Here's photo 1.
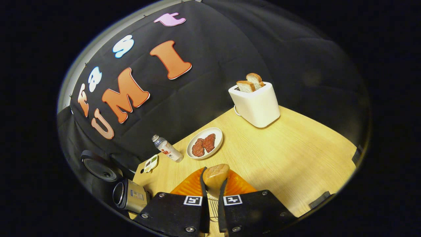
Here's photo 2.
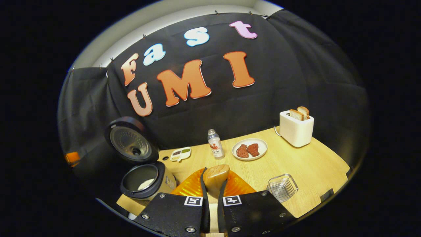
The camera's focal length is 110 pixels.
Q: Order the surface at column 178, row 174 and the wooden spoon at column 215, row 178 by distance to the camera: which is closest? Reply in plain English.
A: The wooden spoon at column 215, row 178 sits closer.
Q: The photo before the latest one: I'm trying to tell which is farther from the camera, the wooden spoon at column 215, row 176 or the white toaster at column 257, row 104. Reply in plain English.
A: The white toaster, it's more distant.
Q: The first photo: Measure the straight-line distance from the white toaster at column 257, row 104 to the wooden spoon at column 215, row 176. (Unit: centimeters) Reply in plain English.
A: About 30.0 cm.
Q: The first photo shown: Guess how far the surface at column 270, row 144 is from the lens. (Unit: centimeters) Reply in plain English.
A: Around 30.6 cm.
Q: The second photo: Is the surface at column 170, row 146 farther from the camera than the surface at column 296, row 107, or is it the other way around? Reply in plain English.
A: Probably the surface at column 170, row 146.
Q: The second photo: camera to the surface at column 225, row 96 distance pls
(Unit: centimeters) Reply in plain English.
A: Maybe 73.5 cm.
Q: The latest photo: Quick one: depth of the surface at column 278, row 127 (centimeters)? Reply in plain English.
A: Estimated at 70.8 cm.
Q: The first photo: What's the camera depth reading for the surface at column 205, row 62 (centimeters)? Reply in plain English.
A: I'd say 58.1 cm.
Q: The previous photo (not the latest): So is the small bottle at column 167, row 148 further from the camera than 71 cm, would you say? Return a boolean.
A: false
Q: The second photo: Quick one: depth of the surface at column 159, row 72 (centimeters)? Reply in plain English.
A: 68.0 cm or so.
